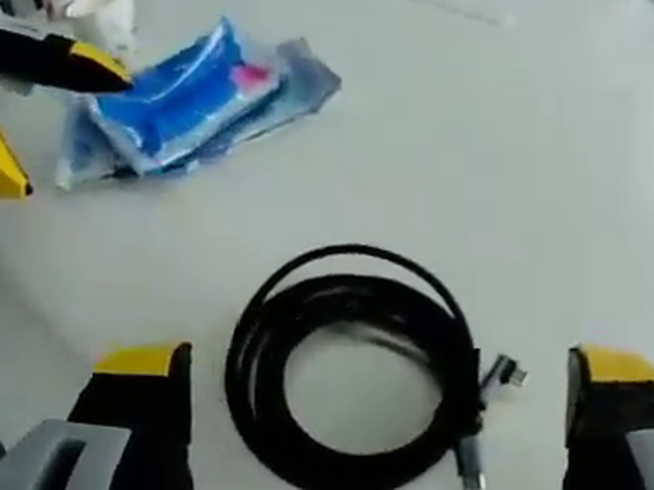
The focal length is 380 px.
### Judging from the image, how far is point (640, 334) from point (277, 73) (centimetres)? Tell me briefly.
Straight line: 31.1 cm.

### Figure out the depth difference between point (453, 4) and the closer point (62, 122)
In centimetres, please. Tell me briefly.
11.0 cm more distance.

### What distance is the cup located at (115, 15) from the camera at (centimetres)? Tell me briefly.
Somewhere near 24.6 cm.

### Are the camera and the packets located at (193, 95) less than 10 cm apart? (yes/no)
no

